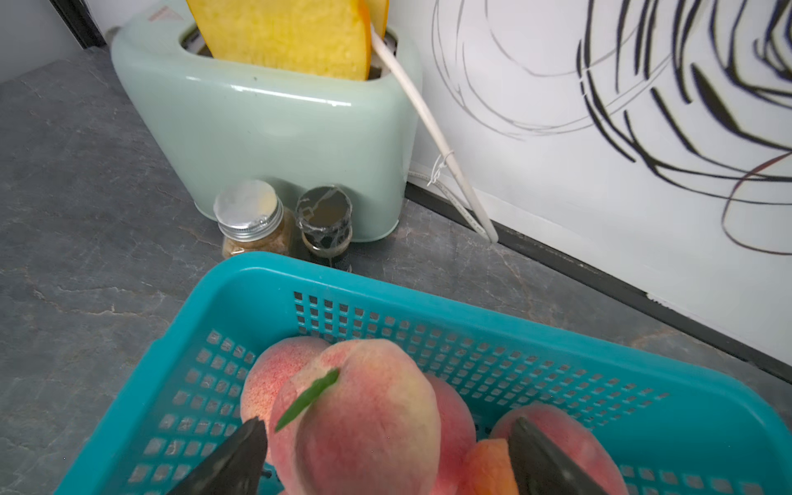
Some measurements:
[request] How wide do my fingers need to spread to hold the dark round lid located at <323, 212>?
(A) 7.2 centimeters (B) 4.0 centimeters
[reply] B
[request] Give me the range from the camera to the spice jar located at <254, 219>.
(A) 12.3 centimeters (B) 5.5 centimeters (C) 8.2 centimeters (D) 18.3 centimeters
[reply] D
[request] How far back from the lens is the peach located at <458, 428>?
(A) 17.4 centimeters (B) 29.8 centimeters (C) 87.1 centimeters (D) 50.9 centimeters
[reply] A
